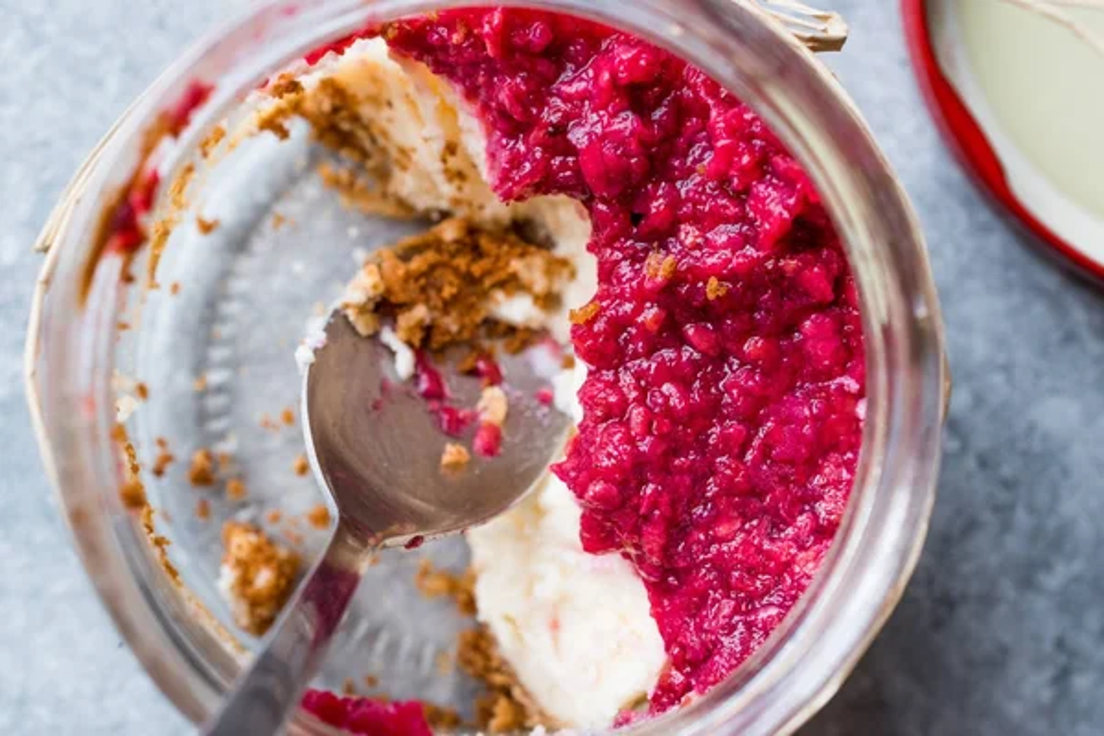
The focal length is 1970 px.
**How much does the white cream cheese layer measure along its longest side? Tell me briefly.**
It comes to about 79 millimetres.

**Let me know the length of the biscuit crumb at column 453, row 286. Tell me briefly.**
26 millimetres, roughly.

**What's the range from the camera to the white cream cheese layer? Tell me briefly.**
I'd estimate 220 millimetres.

